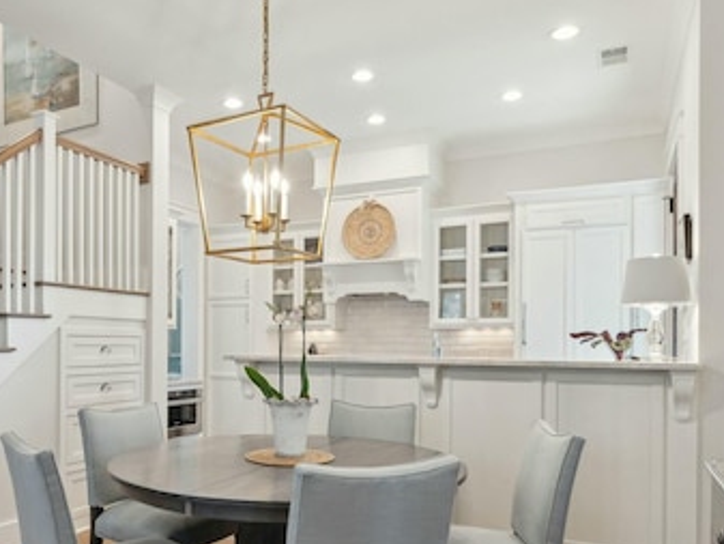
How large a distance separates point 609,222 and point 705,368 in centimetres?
239

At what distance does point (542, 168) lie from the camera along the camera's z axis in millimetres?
6090

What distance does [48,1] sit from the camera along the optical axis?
344cm

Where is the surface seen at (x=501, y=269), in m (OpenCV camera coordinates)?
(1.12, 0.01, 5.78)

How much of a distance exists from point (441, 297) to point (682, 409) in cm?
296

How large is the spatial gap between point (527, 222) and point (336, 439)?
3.26 metres

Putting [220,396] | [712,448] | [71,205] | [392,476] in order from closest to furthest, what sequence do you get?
[392,476] < [712,448] < [71,205] < [220,396]

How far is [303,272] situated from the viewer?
638 centimetres

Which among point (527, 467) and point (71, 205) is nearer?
point (527, 467)

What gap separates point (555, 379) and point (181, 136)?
13.2ft

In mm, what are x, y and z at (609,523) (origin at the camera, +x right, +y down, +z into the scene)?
(1121, 1166, 3170)

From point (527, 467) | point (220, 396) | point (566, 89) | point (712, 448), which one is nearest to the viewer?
point (527, 467)

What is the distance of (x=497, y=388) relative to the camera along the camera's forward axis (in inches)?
133

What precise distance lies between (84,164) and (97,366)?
125 centimetres

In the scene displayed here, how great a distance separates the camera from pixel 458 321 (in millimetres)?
5842

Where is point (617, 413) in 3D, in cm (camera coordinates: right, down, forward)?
(114, 66, 319)

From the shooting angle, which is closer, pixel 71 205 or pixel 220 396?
pixel 71 205

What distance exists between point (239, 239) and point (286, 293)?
755mm

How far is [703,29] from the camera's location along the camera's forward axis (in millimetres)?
3281

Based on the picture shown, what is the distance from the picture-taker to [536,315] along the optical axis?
5432mm

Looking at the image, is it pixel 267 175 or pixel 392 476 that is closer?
pixel 392 476

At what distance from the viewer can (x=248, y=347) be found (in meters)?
6.20

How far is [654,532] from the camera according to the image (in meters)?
3.10
